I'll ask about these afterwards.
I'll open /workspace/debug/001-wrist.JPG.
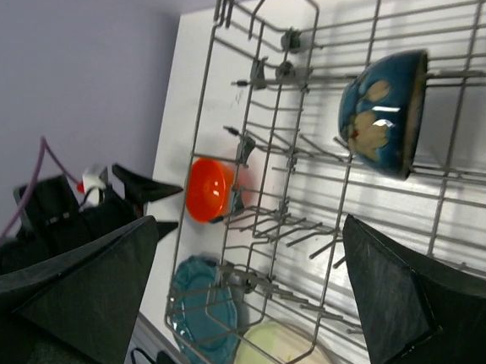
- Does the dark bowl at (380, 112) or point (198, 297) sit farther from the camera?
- point (198, 297)
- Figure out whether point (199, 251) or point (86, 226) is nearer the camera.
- point (86, 226)
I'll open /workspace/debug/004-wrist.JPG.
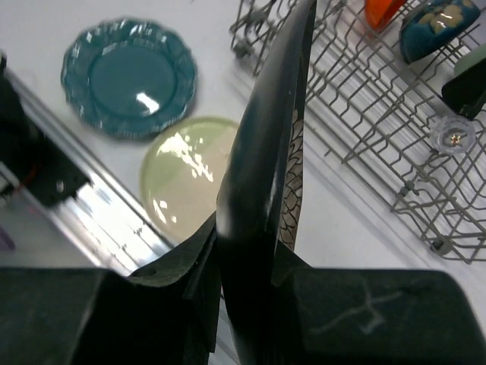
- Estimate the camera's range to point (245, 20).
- 45.6 cm
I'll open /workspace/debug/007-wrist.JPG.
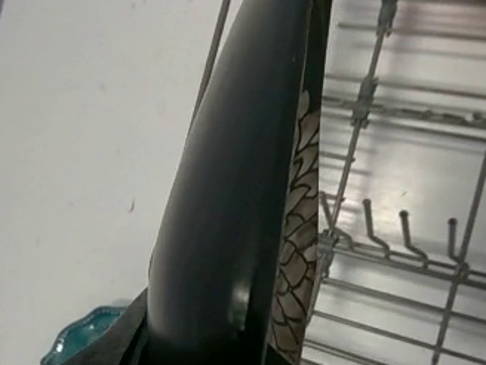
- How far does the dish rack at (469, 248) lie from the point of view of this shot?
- 41.7 cm
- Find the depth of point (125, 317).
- 11.7 cm
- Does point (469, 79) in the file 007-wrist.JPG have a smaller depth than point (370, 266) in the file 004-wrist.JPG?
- yes
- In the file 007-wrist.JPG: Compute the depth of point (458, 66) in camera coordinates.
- 42.6 cm
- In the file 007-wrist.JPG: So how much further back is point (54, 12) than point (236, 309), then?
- 52.2 cm
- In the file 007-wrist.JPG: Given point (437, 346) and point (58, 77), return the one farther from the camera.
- point (58, 77)
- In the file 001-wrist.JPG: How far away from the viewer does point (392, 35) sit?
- 40.2 cm
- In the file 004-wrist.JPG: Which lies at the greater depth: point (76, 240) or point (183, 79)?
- point (183, 79)
